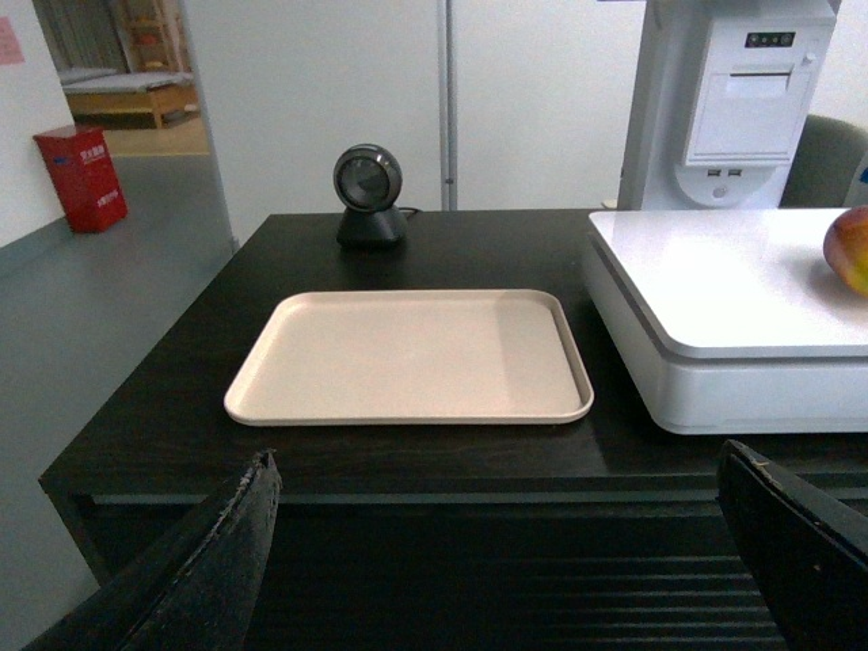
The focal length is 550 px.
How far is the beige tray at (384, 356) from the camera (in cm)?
49.7
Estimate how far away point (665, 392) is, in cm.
38.3
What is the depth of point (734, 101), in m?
0.57
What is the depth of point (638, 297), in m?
0.43
